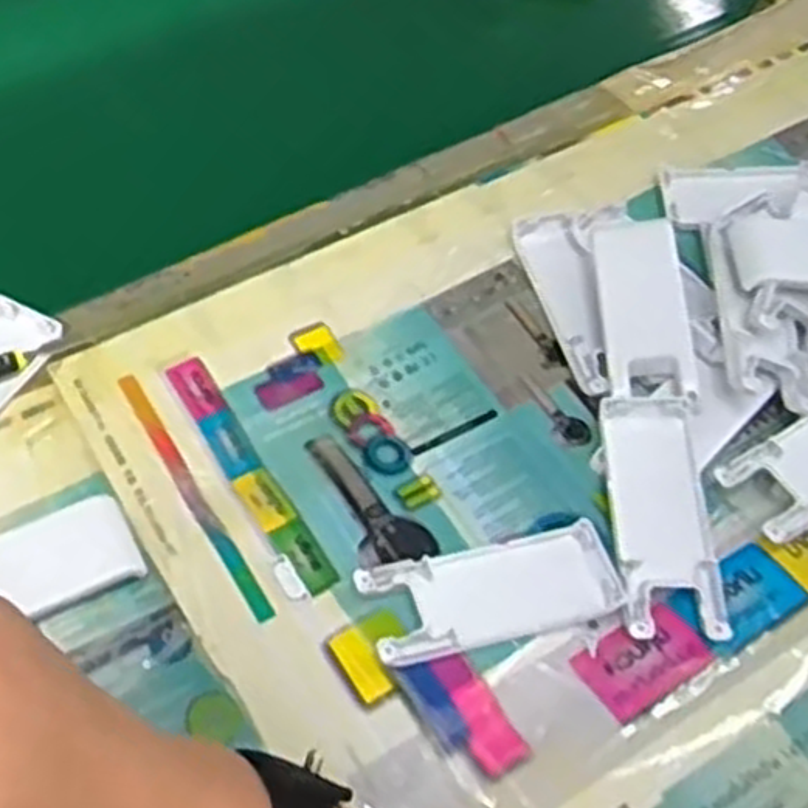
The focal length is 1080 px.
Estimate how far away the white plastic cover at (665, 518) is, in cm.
45.2
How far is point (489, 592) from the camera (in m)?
0.429
